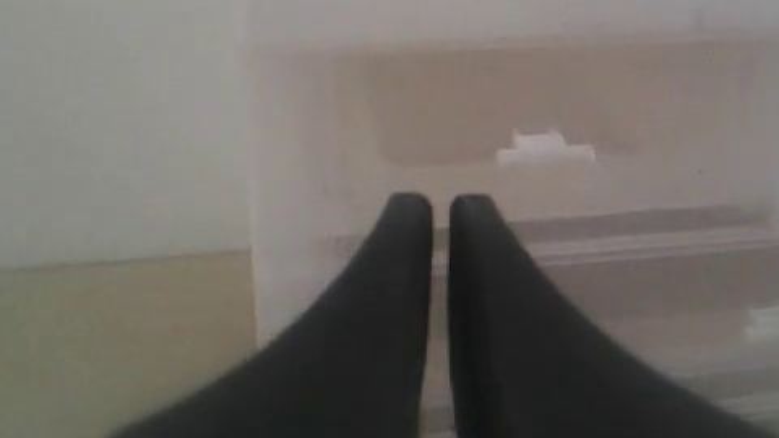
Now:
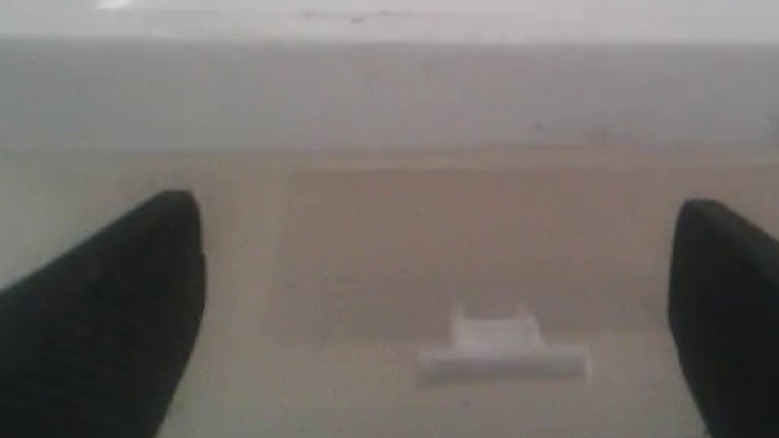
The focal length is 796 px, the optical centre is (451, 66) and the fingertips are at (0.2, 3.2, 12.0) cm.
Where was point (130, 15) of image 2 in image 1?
out of view
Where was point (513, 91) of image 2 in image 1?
[553, 3]
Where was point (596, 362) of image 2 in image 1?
[597, 155]
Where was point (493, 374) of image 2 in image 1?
[538, 165]
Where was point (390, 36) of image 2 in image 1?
out of view
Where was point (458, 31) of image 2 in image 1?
out of view
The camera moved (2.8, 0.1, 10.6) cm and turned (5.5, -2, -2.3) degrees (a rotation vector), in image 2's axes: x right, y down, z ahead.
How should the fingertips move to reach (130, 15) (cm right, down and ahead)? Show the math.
Match in image 1: out of view, so can't triangulate
Estimated depth ≈ 13.0 cm
Right of the camera = (x − centre x) × depth / focal length = (130 − 451) × 13.0 / 796 = -5.2 cm
Down from the camera = (y − centre y) × depth / focal length = (15 − 66) × 13.0 / 796 = -0.8 cm
From the fingertips = (right, down, depth) − fingertips = (-5.2, -0.8, 13.0) − (0.2, 3.2, 12.0) = (-5.4, -4.0, 1.0) cm
Between the fingers? no
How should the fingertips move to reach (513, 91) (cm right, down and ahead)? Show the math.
Match in image 1: (553, 3)
Lens distortion: small
Without the rotation = (553, 3) rotated by (-5.5, 2, 2.3) degrees = (582, 84)
Parallax in x = 582 − 513 = 69 px
Pixels from centre = 582 − 451 = 131 px
Depth = (focal length × move right − pixels from centre × move ahead) / parallax = (796 × 2.8 − 131 × 10.6) / 69 = (2228.8 − 1388.6) / 69 = 840.2 / 69 = 12.2 cm
Right of the camera = (x − centre x) × depth / focal length = (513 − 451) × 12.2 / 796 = 1.0 cm
Down from the camera = (y − centre y) × depth / focal length = (91 − 66) × 12.2 / 796 = 0.4 cm
From the fingertips = (right, down, depth) − fingertips = (1.0, 0.4, 12.2) − (0.2, 3.2, 12.0) = (0.8, -2.8, 0.2) cm
Between the fingers? no
